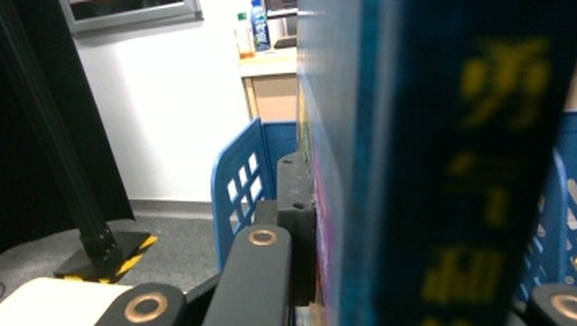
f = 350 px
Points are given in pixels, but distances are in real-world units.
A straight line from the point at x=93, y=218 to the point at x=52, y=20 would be 0.8 m long.
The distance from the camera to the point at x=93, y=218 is 1.5 m.
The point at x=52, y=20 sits 1.2 m from the camera.
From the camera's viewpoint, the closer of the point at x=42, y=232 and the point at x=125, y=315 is the point at x=125, y=315.
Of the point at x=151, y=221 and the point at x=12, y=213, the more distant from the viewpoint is the point at x=151, y=221.
